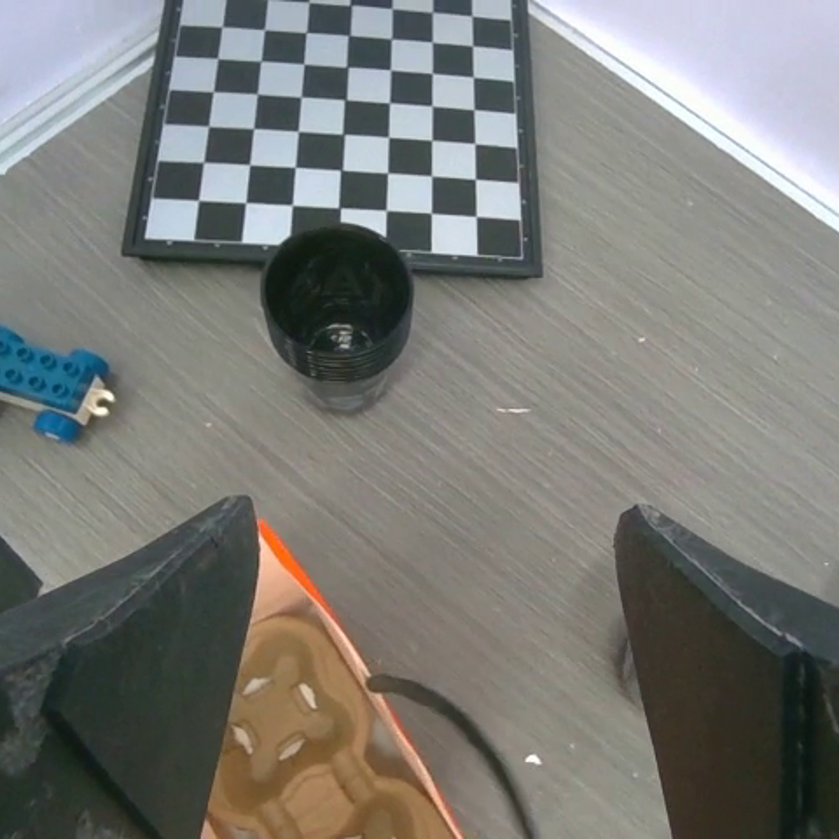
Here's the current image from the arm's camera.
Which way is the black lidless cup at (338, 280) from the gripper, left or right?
From what I can see, left.
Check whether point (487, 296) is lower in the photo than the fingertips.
No.
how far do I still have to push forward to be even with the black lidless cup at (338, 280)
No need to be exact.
That'd be 31 centimeters.
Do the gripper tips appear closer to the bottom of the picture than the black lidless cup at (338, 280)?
Yes.
